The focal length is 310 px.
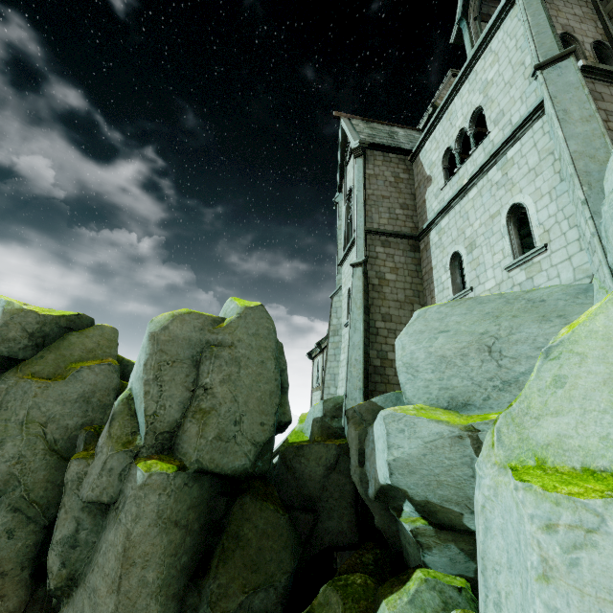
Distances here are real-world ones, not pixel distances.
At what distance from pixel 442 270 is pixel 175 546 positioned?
43.0 feet

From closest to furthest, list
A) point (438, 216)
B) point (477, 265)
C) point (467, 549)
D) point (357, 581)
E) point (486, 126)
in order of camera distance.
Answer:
point (467, 549), point (357, 581), point (477, 265), point (438, 216), point (486, 126)

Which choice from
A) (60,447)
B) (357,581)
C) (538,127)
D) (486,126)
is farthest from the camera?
(486,126)

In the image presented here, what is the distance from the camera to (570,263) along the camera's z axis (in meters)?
7.79

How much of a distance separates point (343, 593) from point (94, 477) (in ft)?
20.4

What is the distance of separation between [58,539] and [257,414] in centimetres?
519

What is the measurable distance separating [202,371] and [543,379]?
7854 mm

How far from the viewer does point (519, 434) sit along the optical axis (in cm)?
242

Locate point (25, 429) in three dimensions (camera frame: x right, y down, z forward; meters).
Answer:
(-7.17, 3.14, 7.82)

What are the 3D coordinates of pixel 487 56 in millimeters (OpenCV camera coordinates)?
(7027, -9749, 11930)

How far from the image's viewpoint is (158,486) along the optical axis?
6.82 metres

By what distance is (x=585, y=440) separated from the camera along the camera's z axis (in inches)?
83.3

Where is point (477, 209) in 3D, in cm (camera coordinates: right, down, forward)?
(645, -367, 1157)

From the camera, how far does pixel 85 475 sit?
738 cm

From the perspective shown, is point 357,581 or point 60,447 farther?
point 60,447

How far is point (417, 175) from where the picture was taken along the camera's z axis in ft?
55.4

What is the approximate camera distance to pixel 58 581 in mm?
6914

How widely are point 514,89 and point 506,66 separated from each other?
1.31 meters

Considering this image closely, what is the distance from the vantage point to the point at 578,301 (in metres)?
6.93

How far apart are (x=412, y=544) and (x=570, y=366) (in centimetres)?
654

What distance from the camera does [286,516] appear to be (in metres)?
8.56

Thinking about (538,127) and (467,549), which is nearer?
(467,549)

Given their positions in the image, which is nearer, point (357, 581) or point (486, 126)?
point (357, 581)
